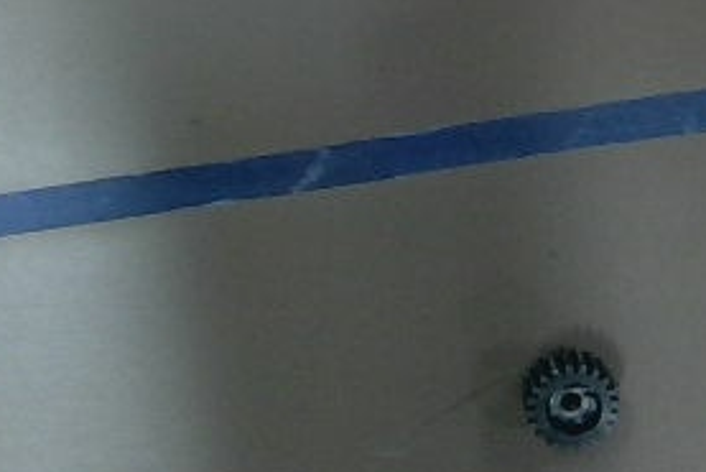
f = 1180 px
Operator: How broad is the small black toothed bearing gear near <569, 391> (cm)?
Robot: 2.2 cm
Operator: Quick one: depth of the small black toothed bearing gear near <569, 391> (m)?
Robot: 0.277 m
